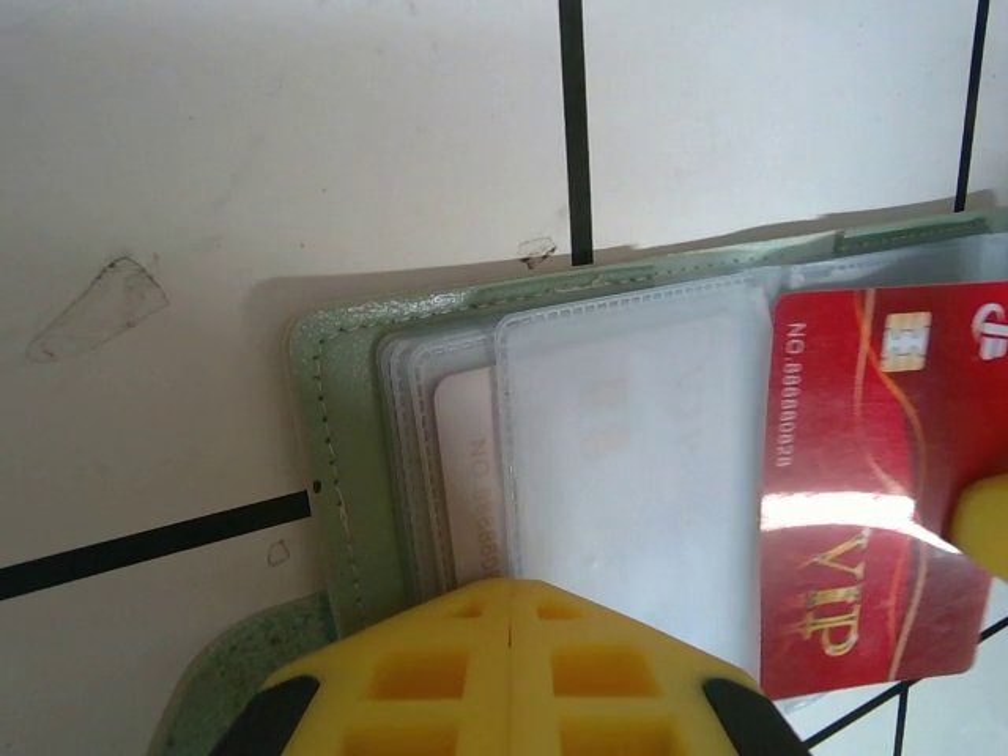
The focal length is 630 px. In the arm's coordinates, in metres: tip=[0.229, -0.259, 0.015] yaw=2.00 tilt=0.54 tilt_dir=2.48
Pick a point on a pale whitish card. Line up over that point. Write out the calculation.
Pale whitish card: at (463, 397)
Spot straight below the gripper: (485, 582)
Gap right in the image ≈ -0.006 m
Gap up in the image ≈ 0.033 m
Image right, in the arm's axes = (cos(yaw), sin(yaw)) = (cos(2.00), sin(2.00)) = (-0.416, 0.909)
Image up, in the arm's axes = (-sin(yaw), cos(yaw)) = (-0.909, -0.416)
Move = gap right * image right + gap up * image up = -0.006 * (-0.416, 0.909) + 0.033 * (-0.909, -0.416) = (-0.028, -0.019) m
Goal = tip + move = (0.229, -0.259) + (-0.028, -0.019) = (0.201, -0.278) m
Length of the move = sqrt((-0.028)^2 + (-0.019)^2) = 0.034 m
Already lined up (within 0.02 m)? 0.034 >= 0.02, so no
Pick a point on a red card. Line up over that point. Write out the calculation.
Red card: at (887, 413)
Spot straight below the gripper: (485, 582)
Gap right in the image ≈ 0.074 m
Gap up in the image ≈ 0.023 m
Image right, in the arm's axes = (cos(yaw), sin(yaw)) = (cos(2.00), sin(2.00)) = (-0.416, 0.909)
Image up, in the arm's axes = (-sin(yaw), cos(yaw)) = (-0.909, -0.416)
Move = gap right * image right + gap up * image up = 0.074 * (-0.416, 0.909) + 0.023 * (-0.909, -0.416) = (-0.052, 0.058) m
Goal = tip + move = (0.229, -0.259) + (-0.052, 0.058) = (0.177, -0.201) m
Length of the move = sqrt((-0.052)^2 + 0.058^2) = 0.078 m
Already lined up (within 0.02 m)? 0.078 >= 0.02, so no
